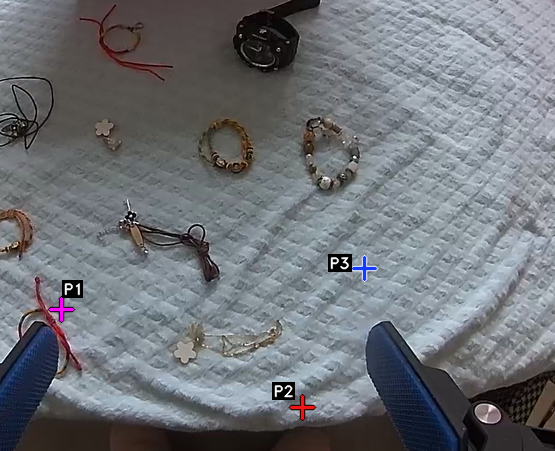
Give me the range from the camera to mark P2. It's roughly 32.1 centimetres from the lens.
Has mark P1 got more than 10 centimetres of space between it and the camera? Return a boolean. true
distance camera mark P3 Somewhere near 35.7 centimetres.
